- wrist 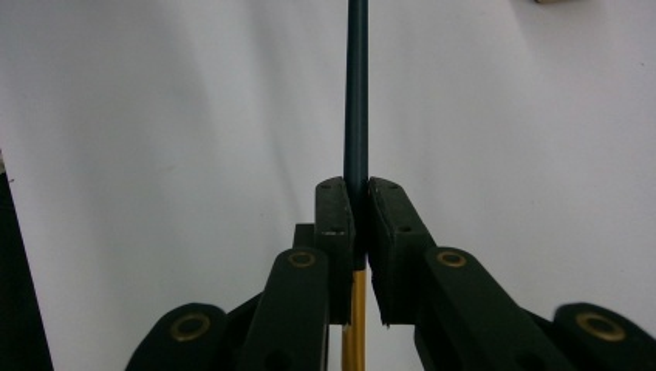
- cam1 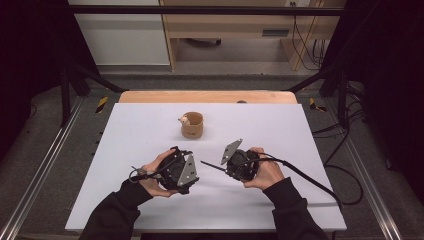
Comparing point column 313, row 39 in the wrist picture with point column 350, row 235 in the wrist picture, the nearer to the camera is point column 350, row 235 in the wrist picture.
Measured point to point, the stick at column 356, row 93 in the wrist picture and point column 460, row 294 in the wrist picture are 5.4 centimetres apart.
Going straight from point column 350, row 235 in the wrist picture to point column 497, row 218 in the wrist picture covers 15.6 centimetres.
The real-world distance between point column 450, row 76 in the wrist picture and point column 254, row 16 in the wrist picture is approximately 12.1 centimetres.
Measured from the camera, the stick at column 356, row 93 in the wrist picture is 8.7 centimetres away.
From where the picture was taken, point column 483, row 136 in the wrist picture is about 20.2 centimetres away.
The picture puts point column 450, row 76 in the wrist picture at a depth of 20.4 centimetres.
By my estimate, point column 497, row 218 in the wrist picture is 19.5 centimetres from the camera.
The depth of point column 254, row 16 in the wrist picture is 19.1 centimetres.
